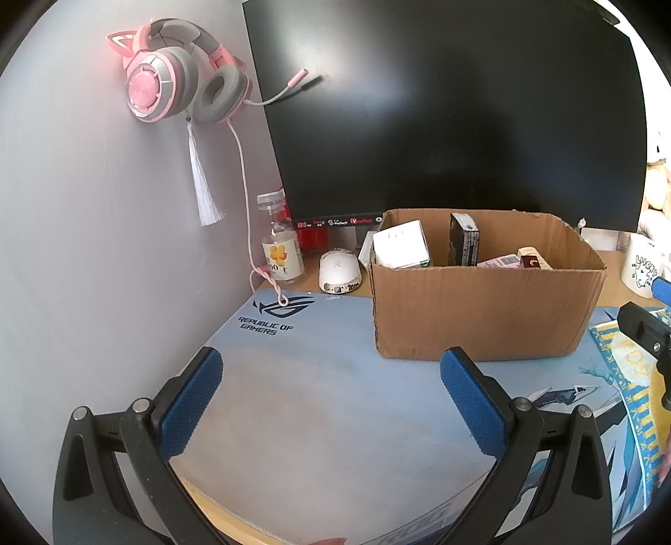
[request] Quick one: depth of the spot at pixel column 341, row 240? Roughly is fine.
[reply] 51 cm
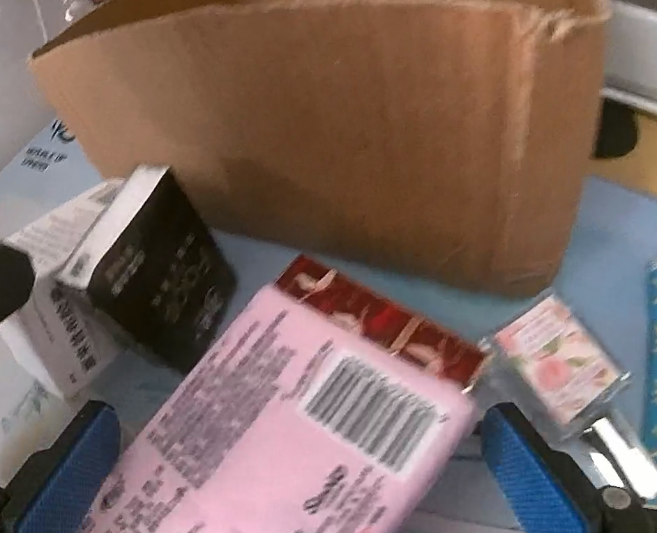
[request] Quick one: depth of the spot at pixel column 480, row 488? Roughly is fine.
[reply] 11 cm
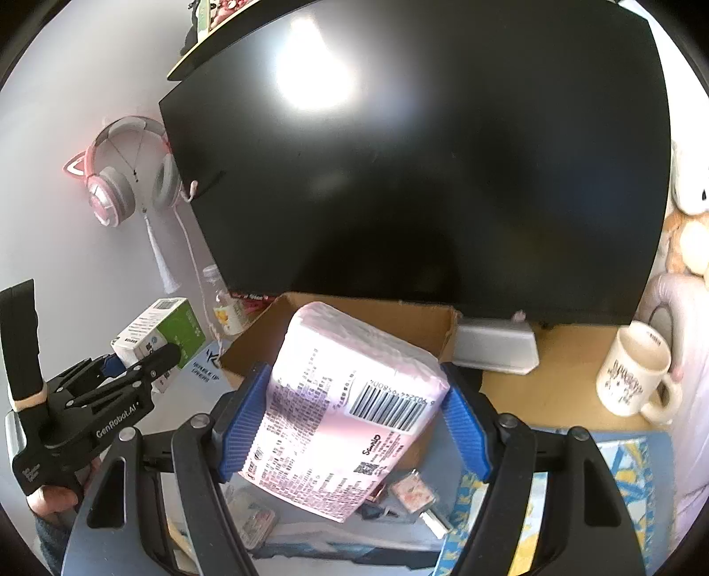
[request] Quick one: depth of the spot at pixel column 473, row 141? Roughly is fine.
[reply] 19 cm
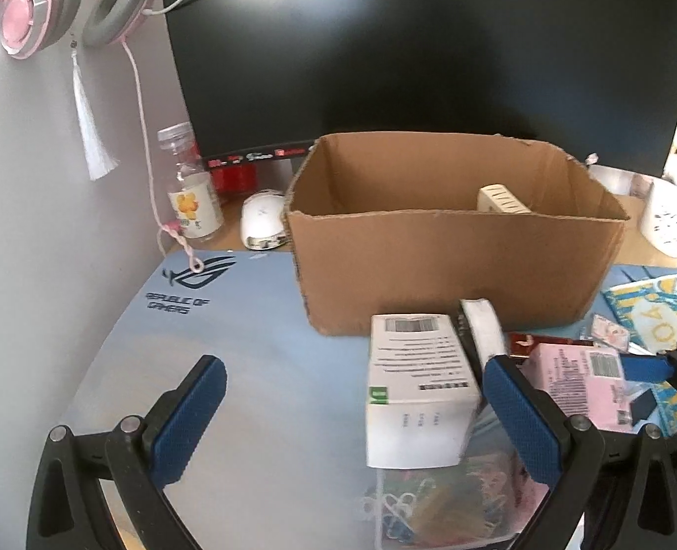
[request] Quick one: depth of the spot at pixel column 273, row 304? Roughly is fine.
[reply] 26 cm
